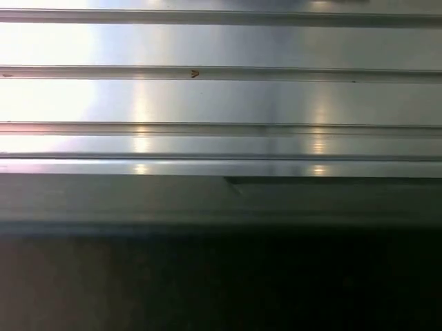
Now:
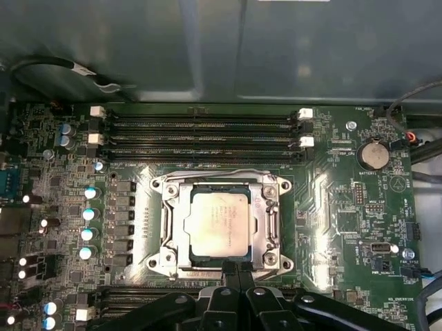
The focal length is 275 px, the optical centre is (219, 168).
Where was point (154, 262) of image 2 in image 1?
out of view
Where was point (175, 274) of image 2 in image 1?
out of view
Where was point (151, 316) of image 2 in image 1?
on the gripper
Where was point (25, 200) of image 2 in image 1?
out of view
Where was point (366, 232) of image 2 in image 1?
out of view
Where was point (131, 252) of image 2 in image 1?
out of view
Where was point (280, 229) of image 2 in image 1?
out of view
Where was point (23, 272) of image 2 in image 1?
out of view
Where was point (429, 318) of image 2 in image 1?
out of view
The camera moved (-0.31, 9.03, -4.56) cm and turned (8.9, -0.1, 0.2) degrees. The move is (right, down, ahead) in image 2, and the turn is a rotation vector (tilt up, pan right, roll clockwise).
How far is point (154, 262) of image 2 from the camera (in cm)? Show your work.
Match in image 1: out of view, so can't triangulate
Depth by eye ≈ 19.3 cm
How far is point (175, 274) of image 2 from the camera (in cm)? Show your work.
Match in image 1: out of view, so can't triangulate
Depth by eye ≈ 18.9 cm
